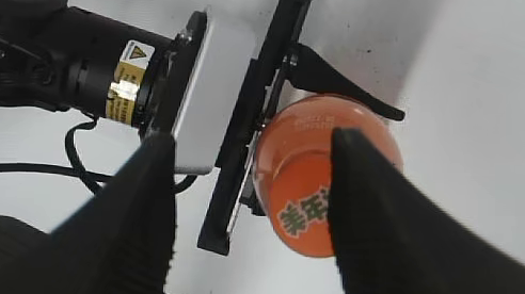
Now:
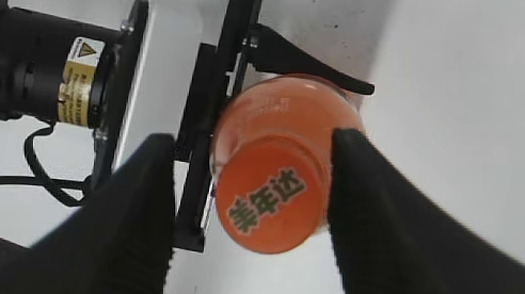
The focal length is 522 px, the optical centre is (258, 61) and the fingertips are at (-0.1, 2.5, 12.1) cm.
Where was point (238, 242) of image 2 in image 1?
[286, 243]
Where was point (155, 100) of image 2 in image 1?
[205, 107]
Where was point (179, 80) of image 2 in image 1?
[229, 90]
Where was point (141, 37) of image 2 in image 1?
[198, 47]
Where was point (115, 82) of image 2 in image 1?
[168, 86]
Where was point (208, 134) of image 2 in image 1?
[245, 143]
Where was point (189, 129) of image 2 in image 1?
[231, 137]
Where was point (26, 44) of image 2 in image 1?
[83, 42]
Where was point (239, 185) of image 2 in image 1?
[289, 192]
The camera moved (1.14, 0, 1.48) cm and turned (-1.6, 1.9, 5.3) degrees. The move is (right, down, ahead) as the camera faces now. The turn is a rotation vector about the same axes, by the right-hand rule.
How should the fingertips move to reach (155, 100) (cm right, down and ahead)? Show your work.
Match in image 1: (205, 107)
Lens distortion: small
With the camera's turn undone = (205, 107) rotated by (1.6, -1.9, -5.3) degrees = (191, 98)
Disparity in x = 191 − 155 = 36 px
Pixels from centre = 191 − 258 = -67 px
Depth = (focal length × move right − pixels from centre × move ahead) / disparity = (522 × 1.14 − (-67) × 1.48) / 36 = (595.08 − (-99.16)) / 36 = 694.24 / 36 = 19.3 cm
Right of the camera = (x − centre x) × depth / focal length = (155 − 258) × 19.3 / 522 = -3.8 cm
Down from the camera = (y − centre y) × depth / focal length = (100 − 61) × 19.3 / 522 = 1.4 cm
Offset = (right, down, depth) − fingertips = (-3.8, 1.4, 19.3) − (-0.1, 2.5, 12.1) = (-3.7, -1.1, 7.2) cm
Between the fingers? no
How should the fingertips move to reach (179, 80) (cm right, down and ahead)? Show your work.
Match in image 1: (229, 90)
Lens distortion: small
With the camera's turn undone = (229, 90) rotated by (1.6, -1.9, -5.3) degrees = (214, 79)
Disparity in x = 214 − 179 = 35 px
Pixels from centre = 214 − 258 = -44 px
Depth = (focal length × move right − pixels from centre × move ahead) / disparity = (522 × 1.14 − (-44) × 1.48) / 35 = (595.08 − (-65.12)) / 35 = 660.2 / 35 = 18.9 cm
Right of the camera = (x − centre x) × depth / focal length = (179 − 258) × 18.9 / 522 = -2.9 cm
Down from the camera = (y − centre y) × depth / focal length = (80 − 61) × 18.9 / 522 = 0.7 cm
Offset = (right, down, depth) − fingertips = (-2.9, 0.7, 18.9) − (-0.1, 2.5, 12.1) = (-2.8, -1.8, 6.8) cm
Between the fingers? no
